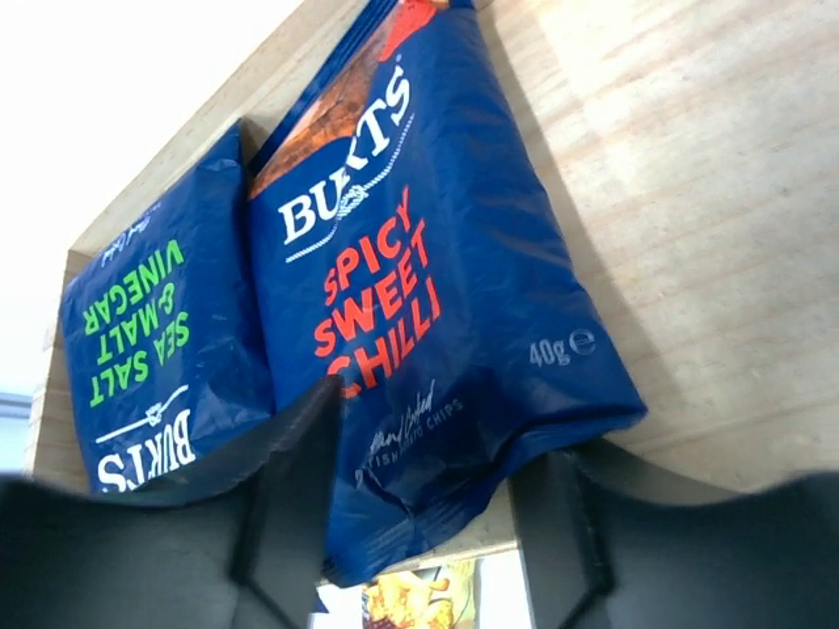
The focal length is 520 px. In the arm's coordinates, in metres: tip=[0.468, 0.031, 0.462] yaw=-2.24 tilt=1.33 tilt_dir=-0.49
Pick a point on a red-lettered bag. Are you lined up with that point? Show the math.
Red-lettered bag: at (420, 262)
Spot straight below the gripper: (418, 386)
Offset right in the image ≈ 0.017 m
Offset up in the image ≈ 0.026 m
Image right, in the arm's axes = (cos(yaw), sin(yaw)) = (cos(-2.24), sin(-2.24)) = (-0.620, -0.784)
Image up, in the arm's axes = (-sin(yaw), cos(yaw)) = (0.784, -0.620)
Move = offset right × image right + offset up × image up = 0.017 × (-0.620, -0.784) + 0.026 × (0.784, -0.620) = (0.010, -0.029) m
New position = tip + move = (0.468, 0.031) + (0.010, -0.029) = (0.478, 0.002) m
Length of the move = √(0.010² + (-0.029)²) = 0.031 m
Lined up (within 0.02 m)? 0.031 ≥ 0.02, so no
